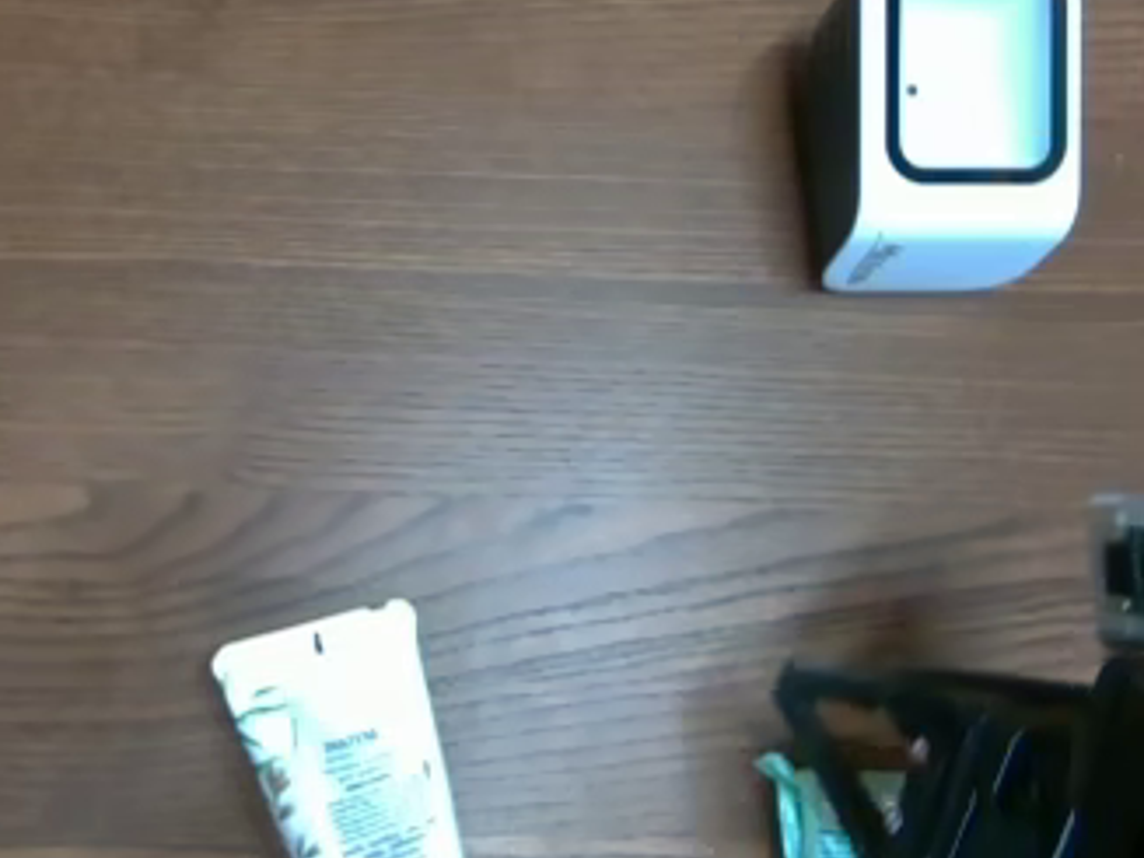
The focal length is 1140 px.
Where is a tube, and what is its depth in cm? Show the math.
Pixel: (323, 681)
Edges: (272, 804), (443, 769)
Size in the image = sqrt((443 - 272)^2 + (804 - 769)^2) = 175 px
Real size ≈ 5.9 cm
Distance from the camera = focal length * real size / size in the image = 1140 * 5.9 / 175 = 38.4 cm
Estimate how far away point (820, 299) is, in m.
0.474
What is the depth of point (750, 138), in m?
0.492
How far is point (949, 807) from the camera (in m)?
0.288
